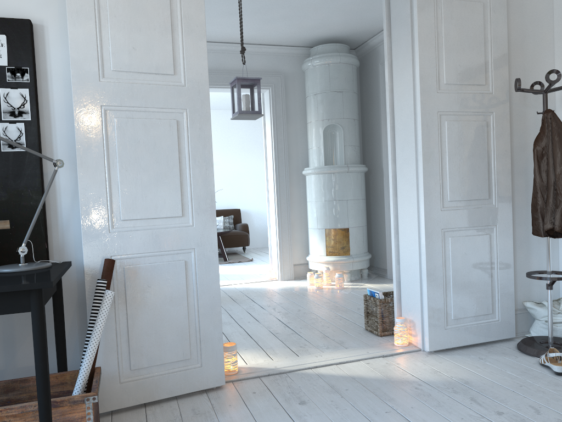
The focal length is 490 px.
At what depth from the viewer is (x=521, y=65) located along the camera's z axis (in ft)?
10.7

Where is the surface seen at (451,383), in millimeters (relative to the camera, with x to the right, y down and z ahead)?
(896, 855, 2549)

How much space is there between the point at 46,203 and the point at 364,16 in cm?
383

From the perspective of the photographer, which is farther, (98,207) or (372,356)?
(372,356)

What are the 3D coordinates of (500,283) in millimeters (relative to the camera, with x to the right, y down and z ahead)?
(1422, 413, 3149)

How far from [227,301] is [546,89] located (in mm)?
3316

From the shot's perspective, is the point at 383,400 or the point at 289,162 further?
the point at 289,162

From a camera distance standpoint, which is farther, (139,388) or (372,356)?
(372,356)

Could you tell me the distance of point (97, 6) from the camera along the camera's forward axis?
229 cm

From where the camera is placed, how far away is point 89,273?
7.54 feet

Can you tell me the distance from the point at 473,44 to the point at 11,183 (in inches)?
108

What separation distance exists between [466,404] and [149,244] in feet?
5.59

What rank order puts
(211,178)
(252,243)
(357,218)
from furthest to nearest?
(252,243) > (357,218) > (211,178)

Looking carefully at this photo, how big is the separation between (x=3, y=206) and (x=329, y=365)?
1943 millimetres

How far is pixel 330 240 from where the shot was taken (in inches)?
219

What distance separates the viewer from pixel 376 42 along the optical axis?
5.65 metres

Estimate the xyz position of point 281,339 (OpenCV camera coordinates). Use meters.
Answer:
(0.01, 0.85, 3.47)

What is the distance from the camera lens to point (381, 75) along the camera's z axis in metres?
5.60

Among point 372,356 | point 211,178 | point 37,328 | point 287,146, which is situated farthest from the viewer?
point 287,146

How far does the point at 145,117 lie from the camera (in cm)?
241

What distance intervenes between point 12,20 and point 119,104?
0.61m

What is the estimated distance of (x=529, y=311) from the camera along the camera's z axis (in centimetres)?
327

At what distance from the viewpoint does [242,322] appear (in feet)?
13.2
